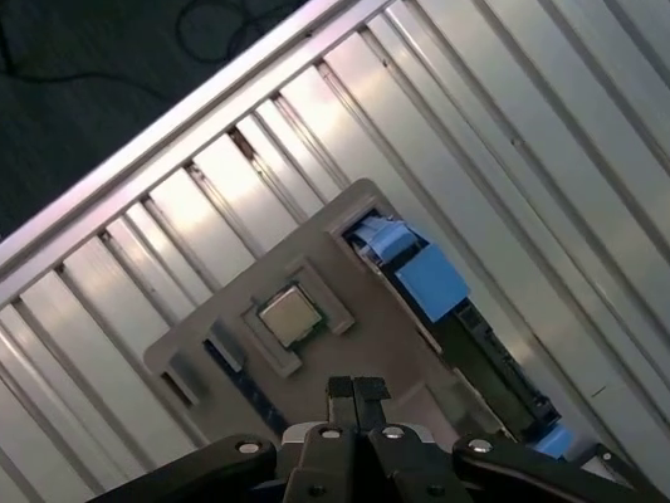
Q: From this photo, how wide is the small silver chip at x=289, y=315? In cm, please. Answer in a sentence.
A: A grasp on the small silver chip at x=289, y=315 requires a jaw opening of about 3.4 centimetres.
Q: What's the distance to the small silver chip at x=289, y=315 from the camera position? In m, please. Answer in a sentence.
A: Measured from the camera, the small silver chip at x=289, y=315 is 0.342 metres away.
